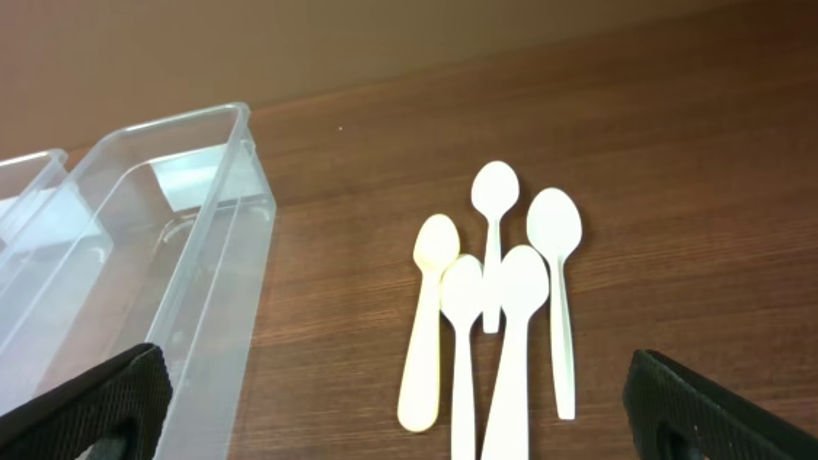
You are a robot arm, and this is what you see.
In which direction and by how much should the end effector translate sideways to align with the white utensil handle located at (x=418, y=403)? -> Right by 1.1 centimeters
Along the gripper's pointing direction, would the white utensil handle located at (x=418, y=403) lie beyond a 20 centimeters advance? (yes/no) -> No
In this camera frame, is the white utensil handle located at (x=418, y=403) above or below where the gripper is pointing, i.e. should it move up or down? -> Down
